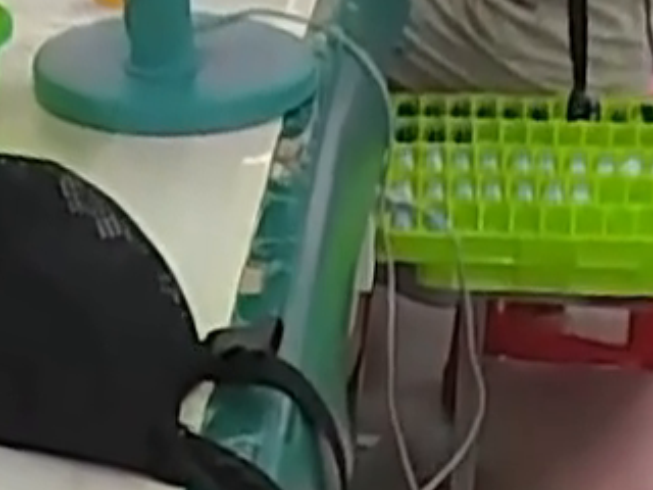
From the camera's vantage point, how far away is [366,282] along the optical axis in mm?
1311

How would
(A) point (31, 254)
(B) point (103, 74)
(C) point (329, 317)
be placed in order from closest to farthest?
(A) point (31, 254) < (B) point (103, 74) < (C) point (329, 317)

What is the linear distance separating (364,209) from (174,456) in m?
0.678

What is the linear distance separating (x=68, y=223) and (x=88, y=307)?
0.044 m

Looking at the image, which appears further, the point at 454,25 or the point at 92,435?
the point at 454,25

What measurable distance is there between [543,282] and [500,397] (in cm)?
41.9

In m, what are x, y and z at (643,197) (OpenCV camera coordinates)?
(0.341, -0.051, 1.525)

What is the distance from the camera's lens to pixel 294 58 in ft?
3.535

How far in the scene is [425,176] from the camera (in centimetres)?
155.8

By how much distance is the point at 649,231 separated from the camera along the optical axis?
1.434 metres

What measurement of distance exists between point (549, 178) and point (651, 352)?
466 millimetres

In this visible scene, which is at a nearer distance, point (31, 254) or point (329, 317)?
point (31, 254)

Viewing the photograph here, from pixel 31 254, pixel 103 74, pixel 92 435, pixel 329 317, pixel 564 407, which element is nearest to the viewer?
pixel 92 435

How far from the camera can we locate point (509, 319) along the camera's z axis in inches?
72.48

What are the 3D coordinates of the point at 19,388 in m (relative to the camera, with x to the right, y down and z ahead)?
(-0.134, 0.063, 0.612)

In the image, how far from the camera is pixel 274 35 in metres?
1.089

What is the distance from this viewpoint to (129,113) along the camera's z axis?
96.2 cm

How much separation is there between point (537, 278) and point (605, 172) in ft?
0.808

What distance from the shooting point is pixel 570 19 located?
1.857m

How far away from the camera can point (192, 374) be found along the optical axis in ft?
2.155

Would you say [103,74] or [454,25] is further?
[454,25]

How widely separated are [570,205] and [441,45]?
0.365 metres

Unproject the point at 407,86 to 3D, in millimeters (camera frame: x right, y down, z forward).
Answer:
(97, -190, 1714)
